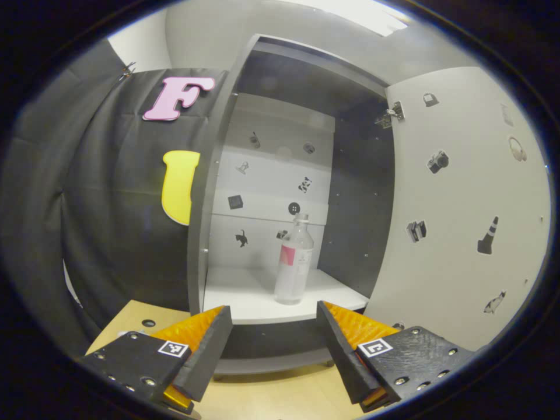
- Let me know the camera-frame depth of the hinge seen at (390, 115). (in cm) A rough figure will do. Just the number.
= 34
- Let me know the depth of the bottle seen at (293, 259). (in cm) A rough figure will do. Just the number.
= 34
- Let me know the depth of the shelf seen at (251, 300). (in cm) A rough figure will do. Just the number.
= 34
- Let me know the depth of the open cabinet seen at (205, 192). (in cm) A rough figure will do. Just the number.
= 21
